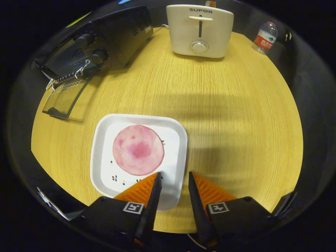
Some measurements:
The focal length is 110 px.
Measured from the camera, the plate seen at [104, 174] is 0.15 m away.
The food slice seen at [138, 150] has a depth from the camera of 0.15 m.
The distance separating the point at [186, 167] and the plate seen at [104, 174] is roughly 0.14 m.
